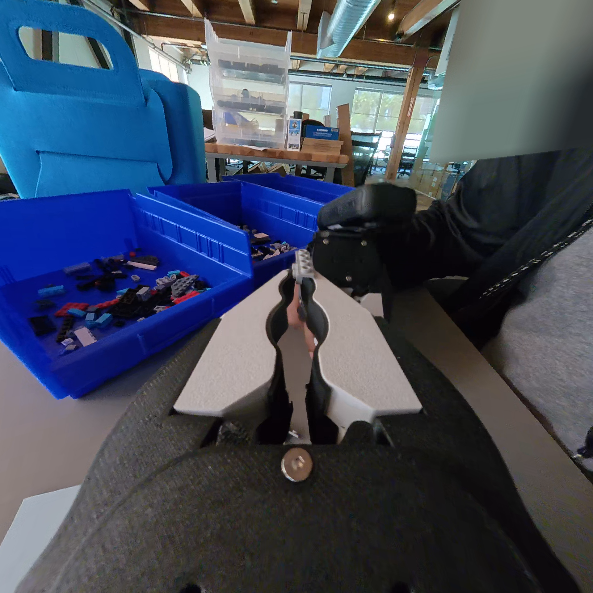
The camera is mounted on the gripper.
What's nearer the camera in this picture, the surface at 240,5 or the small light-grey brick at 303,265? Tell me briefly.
Pretty sure it's the small light-grey brick at 303,265.
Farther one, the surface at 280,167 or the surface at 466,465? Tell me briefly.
The surface at 280,167 is the more distant one.
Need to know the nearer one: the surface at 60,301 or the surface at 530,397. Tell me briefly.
It looks like the surface at 530,397 is nearer.
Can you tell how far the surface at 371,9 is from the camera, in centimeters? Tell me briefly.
About 343.7 cm.
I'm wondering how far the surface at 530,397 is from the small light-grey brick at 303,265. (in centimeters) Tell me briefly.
My estimate is 28.6 cm.
